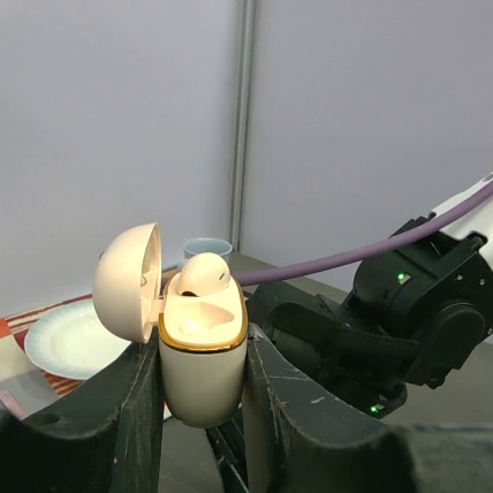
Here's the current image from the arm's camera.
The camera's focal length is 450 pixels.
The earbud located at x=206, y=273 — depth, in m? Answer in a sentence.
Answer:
Seen from the camera, the earbud located at x=206, y=273 lies at a depth of 0.127 m.
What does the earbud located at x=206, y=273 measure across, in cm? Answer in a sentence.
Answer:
The earbud located at x=206, y=273 has a width of 1.4 cm.
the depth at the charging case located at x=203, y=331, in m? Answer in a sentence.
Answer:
Looking through the camera, the charging case located at x=203, y=331 is about 0.108 m away.
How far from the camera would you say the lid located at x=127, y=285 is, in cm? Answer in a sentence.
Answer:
Measured from the camera, the lid located at x=127, y=285 is 10.3 cm away.
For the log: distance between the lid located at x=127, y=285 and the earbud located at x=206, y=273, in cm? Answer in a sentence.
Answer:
The vector from the lid located at x=127, y=285 to the earbud located at x=206, y=273 has a length of 3.1 cm.
